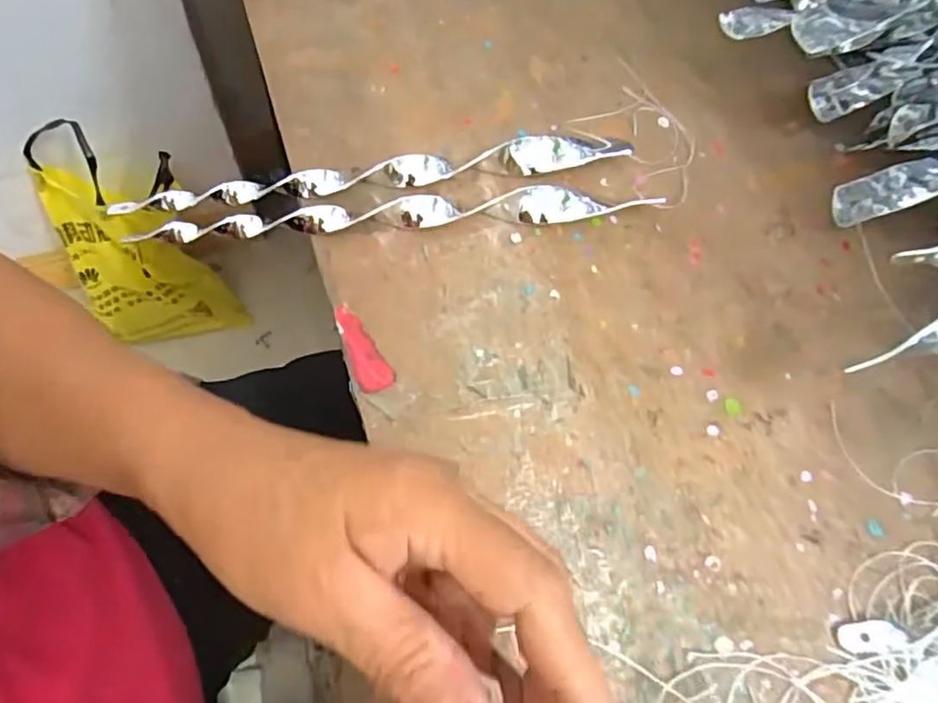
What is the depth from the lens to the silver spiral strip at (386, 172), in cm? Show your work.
Edges: (106, 205), (630, 149)
Actual size across the line of sight ≈ 30.0 cm
Size in the image = √((630 − 106)² + (205 − 149)²) = 527 px
Focal length ≈ 630 px
Distance from the camera = focal length × actual size / size in the image = 630 × 30.0 / 527 = 35.9 cm
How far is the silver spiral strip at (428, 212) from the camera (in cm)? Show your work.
Edges: (128, 233), (667, 202)
Actual size across the line of sight ≈ 29.6 cm
Size in the image = √((667 − 128)² + (233 − 202)²) = 540 px
Distance from the camera = focal length × actual size / size in the image = 630 × 29.6 / 540 = 34.5 cm
